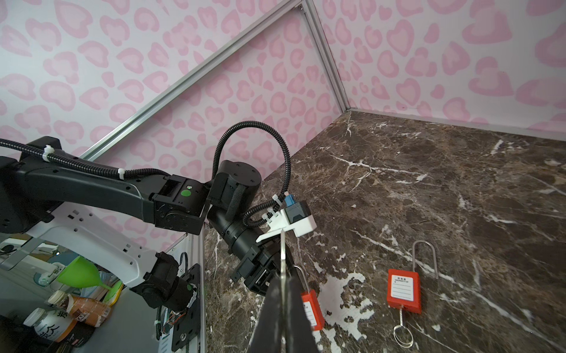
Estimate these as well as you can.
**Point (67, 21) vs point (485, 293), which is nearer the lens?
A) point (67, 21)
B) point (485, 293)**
B)

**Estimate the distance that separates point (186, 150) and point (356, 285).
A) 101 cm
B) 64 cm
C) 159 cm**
B)

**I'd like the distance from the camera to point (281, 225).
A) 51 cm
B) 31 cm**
B)

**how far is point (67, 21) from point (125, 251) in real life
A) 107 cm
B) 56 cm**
B)

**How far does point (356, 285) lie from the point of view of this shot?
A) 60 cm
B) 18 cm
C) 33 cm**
C)

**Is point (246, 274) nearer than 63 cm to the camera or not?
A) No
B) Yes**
B)

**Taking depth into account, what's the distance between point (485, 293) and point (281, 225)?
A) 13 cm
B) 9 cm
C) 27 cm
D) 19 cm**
C)

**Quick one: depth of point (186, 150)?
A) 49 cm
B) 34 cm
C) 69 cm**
C)

